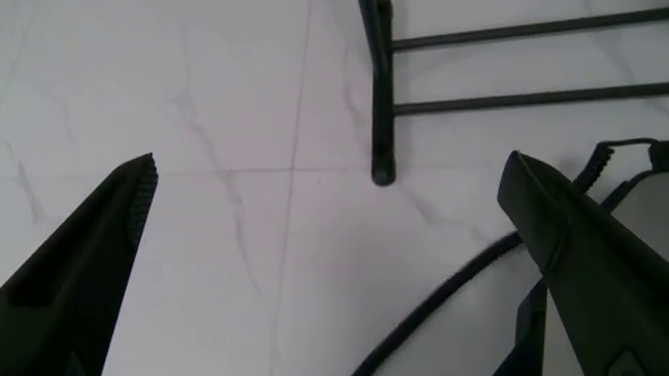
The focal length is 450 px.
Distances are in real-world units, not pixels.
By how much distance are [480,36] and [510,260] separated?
0.41 metres

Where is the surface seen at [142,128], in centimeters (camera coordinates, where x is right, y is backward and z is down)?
(-41.7, -94.4, -12.9)

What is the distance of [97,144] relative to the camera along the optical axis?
0.95 metres

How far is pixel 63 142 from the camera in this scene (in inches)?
38.31

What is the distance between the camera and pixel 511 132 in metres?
0.78

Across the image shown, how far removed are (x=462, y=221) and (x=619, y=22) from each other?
444 millimetres

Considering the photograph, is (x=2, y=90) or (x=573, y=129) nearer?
(x=573, y=129)

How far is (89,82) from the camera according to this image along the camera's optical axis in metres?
1.03

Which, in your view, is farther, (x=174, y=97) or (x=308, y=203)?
(x=174, y=97)

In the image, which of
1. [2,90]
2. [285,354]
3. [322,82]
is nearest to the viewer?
[285,354]

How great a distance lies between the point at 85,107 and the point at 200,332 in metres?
0.61

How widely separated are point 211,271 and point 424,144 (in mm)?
437

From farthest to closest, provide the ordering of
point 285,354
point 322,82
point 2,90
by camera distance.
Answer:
point 2,90, point 322,82, point 285,354

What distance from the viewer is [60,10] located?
45.20 inches

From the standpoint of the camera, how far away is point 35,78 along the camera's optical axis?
42.11 inches

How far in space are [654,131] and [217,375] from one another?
78.9cm

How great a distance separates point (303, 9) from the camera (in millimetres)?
976

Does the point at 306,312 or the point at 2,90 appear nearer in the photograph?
the point at 306,312

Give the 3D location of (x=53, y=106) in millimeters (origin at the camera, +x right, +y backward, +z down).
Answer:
(-676, -1023, -197)

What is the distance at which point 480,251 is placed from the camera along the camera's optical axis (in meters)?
0.72

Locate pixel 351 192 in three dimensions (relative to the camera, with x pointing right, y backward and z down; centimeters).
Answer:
(2.9, -80.0, 0.7)

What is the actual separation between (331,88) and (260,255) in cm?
35.2

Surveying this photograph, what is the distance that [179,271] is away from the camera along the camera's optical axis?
80.9 cm
